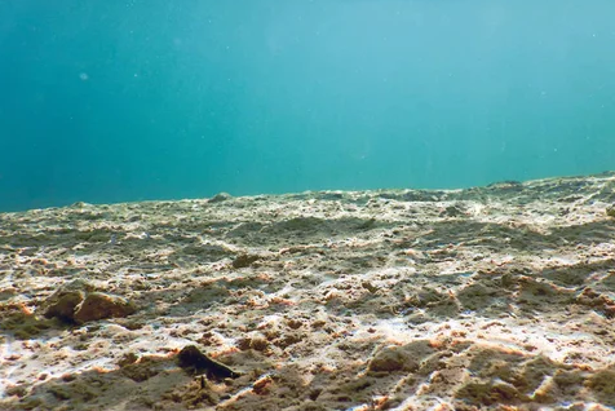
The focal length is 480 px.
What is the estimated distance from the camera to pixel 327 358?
2.73 m

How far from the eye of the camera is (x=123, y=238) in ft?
19.4

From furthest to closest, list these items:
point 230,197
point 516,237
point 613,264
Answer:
point 230,197 > point 516,237 > point 613,264

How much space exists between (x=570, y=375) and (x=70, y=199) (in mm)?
50086

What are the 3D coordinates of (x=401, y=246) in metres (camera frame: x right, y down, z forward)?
(0.98, 0.43, 4.97)

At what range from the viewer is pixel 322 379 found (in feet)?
8.24

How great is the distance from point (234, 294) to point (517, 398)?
7.65 ft

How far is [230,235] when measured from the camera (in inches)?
236

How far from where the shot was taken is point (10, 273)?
4.68 meters

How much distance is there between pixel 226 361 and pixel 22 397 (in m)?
1.03

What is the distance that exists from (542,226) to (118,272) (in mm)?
4479

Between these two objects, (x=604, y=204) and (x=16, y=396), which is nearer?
(x=16, y=396)

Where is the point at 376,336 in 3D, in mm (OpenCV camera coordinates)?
(430, 814, 2950)

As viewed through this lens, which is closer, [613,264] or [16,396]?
[16,396]

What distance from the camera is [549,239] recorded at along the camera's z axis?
475cm

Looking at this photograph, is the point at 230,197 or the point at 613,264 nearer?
the point at 613,264

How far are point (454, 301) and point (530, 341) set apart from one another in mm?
732

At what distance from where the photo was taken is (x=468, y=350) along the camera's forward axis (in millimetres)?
2620

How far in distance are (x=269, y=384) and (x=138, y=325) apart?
134 cm

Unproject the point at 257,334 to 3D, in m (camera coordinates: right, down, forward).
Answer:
(-0.32, 0.82, 3.08)

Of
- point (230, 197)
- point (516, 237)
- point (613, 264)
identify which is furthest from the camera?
point (230, 197)

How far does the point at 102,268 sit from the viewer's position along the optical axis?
4.80 meters

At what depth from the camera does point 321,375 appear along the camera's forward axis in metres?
2.55
